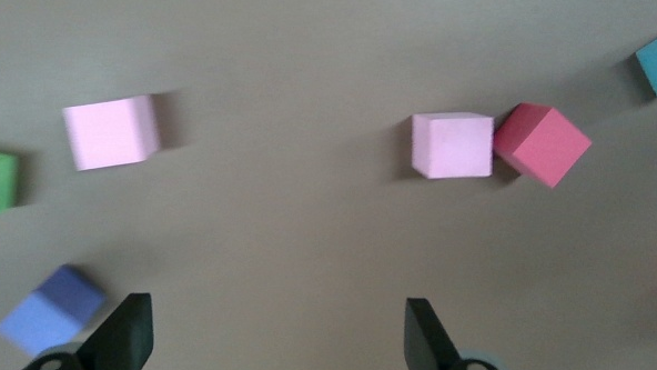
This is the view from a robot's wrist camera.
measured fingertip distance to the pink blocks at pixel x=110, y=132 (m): 0.30
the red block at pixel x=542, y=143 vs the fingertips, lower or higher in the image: higher
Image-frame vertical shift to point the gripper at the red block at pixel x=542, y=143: up
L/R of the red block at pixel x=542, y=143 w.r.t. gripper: right
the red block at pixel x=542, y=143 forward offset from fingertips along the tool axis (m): 0.27
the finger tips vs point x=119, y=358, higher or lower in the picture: higher
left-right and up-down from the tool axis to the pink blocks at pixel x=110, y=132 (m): 0.17 to the left and 0.06 up
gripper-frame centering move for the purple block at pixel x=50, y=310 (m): 0.25 to the left and 0.12 down
